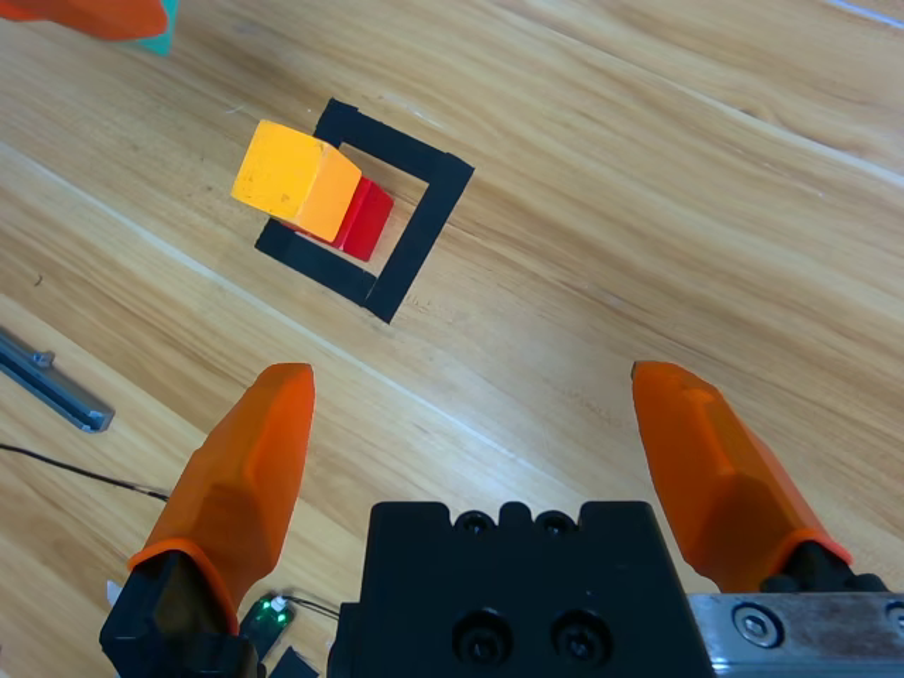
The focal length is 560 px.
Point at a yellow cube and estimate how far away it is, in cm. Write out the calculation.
Location: (293, 177)
Edges: (246, 156), (349, 202)
Span in the image = √((349 − 246)² + (202 − 156)²) = 113 px
True span ≈ 5.3 cm
Depth = focal length × true span / span in the image = 560 × 5.3 / 113 = 26.3 cm
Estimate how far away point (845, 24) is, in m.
0.277
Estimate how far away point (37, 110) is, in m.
0.384
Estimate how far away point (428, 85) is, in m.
0.323
